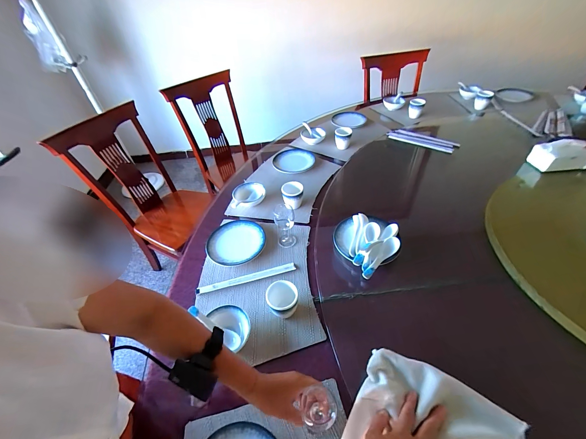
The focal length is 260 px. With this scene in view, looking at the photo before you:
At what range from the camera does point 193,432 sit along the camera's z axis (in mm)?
469

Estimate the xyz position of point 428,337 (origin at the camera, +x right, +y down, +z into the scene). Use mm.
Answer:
(417, 364, 791)

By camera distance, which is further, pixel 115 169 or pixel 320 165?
pixel 115 169

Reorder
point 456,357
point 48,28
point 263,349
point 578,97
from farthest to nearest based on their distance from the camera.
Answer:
1. point 48,28
2. point 578,97
3. point 456,357
4. point 263,349

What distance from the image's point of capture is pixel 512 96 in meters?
1.447

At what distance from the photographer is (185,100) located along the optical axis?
1942 mm

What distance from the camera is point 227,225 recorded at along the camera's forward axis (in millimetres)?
821

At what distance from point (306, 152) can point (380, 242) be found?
1.953 feet

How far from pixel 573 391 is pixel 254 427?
0.737 m

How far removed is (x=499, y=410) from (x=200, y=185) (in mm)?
2382

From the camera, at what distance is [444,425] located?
1.376 feet

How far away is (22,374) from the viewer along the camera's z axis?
0.203 m

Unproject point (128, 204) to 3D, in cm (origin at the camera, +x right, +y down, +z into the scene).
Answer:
(-140.1, -13.0, 218.7)

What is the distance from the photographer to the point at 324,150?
3.871ft

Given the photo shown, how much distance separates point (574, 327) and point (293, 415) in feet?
2.083

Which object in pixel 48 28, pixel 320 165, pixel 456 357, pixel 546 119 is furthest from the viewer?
pixel 48 28

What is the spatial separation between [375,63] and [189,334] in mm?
1980

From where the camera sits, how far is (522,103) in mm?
1427

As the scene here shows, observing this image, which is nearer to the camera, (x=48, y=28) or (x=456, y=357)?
(x=456, y=357)

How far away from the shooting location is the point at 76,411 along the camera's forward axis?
24.3cm

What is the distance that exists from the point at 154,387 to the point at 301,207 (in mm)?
687

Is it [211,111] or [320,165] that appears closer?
[320,165]

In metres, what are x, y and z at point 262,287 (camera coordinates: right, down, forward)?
(-0.081, 0.181, 0.684)
